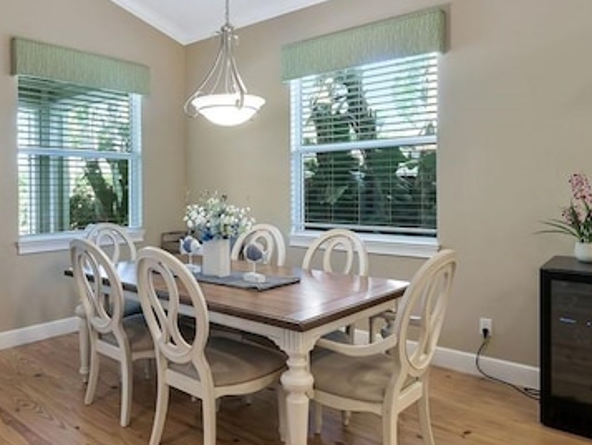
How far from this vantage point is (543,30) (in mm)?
3340

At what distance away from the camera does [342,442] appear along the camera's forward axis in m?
2.71

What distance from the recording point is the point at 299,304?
2.39 metres

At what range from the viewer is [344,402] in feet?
7.57

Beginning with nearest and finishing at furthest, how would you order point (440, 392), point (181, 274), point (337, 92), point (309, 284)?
point (181, 274) → point (309, 284) → point (440, 392) → point (337, 92)

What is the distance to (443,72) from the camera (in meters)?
3.69

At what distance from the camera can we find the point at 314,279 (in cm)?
298

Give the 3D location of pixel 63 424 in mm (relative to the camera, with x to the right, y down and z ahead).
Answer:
(-1268, 1098, 2670)

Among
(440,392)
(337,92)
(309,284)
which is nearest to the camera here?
(309,284)

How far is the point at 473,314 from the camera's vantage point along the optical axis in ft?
12.1

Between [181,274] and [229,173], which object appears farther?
[229,173]

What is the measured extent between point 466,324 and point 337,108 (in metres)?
1.88

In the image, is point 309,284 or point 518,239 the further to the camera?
point 518,239

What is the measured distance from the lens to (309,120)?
173 inches

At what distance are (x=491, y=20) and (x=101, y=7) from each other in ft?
10.4

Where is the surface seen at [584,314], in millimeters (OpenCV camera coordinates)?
(1434, 456, 2894)

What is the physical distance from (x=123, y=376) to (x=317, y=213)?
7.42ft

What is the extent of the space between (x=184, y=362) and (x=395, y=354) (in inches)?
36.6

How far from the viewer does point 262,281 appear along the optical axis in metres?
2.80

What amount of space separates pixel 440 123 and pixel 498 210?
2.29 feet

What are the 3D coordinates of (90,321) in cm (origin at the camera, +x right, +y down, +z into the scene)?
(-120, 58, 286)

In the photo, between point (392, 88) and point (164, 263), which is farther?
point (392, 88)

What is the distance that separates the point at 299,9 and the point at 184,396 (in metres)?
3.19
